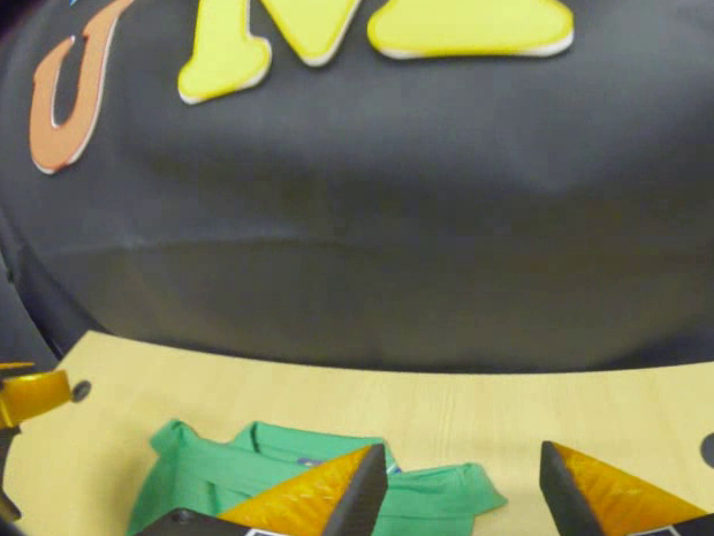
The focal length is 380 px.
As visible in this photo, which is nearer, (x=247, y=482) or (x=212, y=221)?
(x=247, y=482)

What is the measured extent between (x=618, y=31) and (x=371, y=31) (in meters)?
0.190

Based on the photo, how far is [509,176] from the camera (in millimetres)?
264

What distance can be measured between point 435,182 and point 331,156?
91 mm

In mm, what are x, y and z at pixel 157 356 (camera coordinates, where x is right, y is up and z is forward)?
(-312, -138, 490)

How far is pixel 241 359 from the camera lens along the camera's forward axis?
46.6 centimetres

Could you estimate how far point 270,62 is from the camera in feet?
0.892

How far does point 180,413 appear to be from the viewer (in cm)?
38.4

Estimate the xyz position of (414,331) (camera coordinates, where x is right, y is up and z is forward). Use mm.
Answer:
(58, -75, 379)

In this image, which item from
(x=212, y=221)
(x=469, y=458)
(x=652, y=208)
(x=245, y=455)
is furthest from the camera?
(x=212, y=221)

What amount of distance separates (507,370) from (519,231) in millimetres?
196

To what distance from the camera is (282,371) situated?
0.432 metres

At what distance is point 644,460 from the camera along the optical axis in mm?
217

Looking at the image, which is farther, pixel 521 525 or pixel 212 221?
pixel 212 221

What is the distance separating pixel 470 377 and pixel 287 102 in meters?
0.358

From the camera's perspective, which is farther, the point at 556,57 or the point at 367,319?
the point at 367,319

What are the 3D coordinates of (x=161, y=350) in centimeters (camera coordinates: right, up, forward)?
(-30.8, -13.0, 50.1)

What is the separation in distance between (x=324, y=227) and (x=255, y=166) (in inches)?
3.65

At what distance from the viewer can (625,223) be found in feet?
0.823

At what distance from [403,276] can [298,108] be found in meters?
0.195

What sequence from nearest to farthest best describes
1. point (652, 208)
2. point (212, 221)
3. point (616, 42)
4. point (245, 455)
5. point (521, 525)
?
1. point (616, 42)
2. point (521, 525)
3. point (652, 208)
4. point (245, 455)
5. point (212, 221)

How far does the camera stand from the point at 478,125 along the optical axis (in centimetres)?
25.1

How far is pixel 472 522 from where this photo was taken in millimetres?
221
